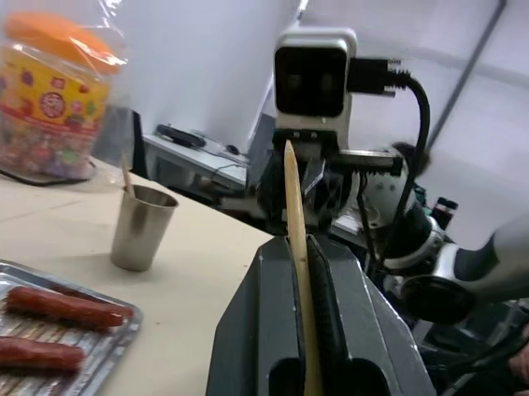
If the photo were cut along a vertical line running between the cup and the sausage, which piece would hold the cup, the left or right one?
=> right
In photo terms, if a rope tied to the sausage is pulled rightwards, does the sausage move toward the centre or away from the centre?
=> toward the centre
